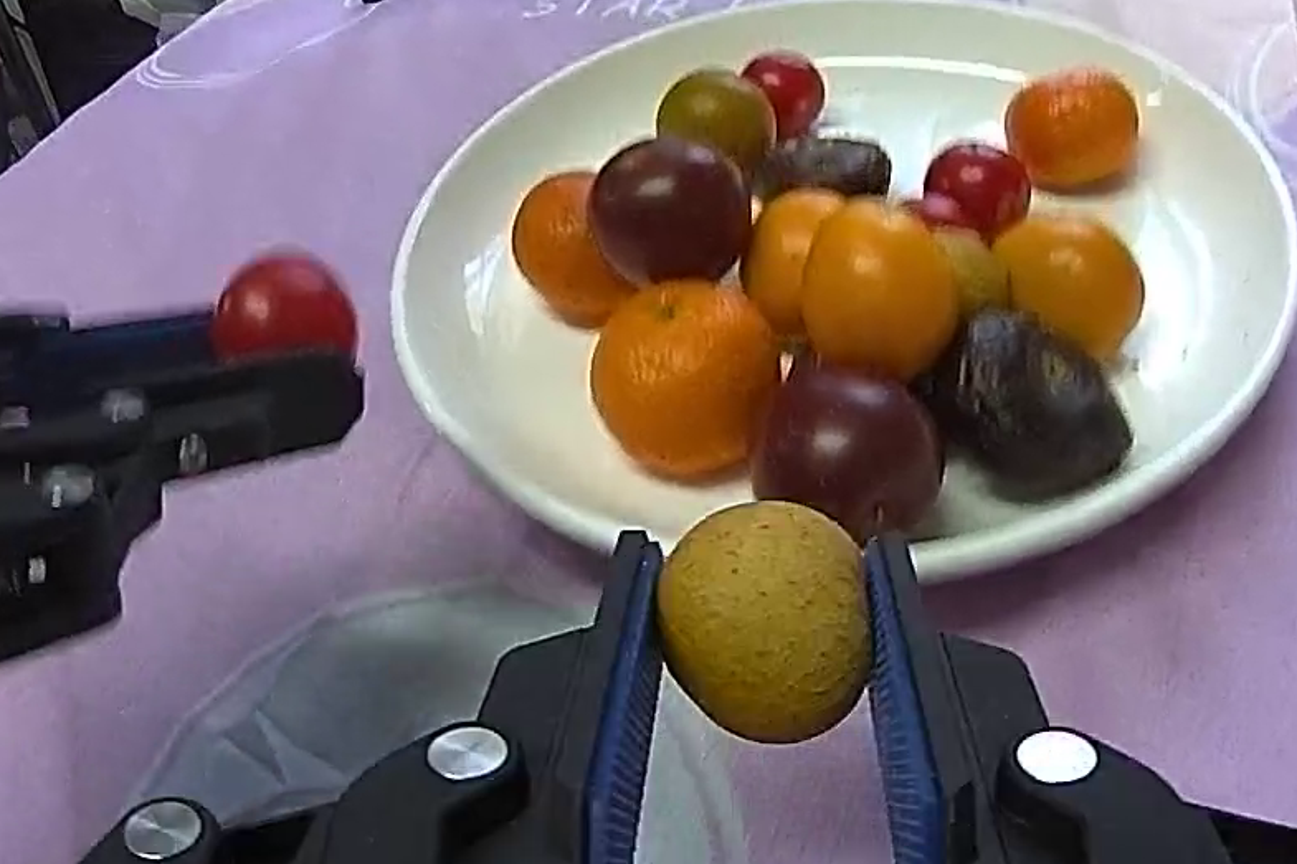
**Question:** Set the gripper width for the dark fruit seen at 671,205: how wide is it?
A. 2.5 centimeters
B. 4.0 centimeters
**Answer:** B

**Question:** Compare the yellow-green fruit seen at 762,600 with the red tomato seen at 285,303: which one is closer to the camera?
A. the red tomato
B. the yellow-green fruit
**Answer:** B

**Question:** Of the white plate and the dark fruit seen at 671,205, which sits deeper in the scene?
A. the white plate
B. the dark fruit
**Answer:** A

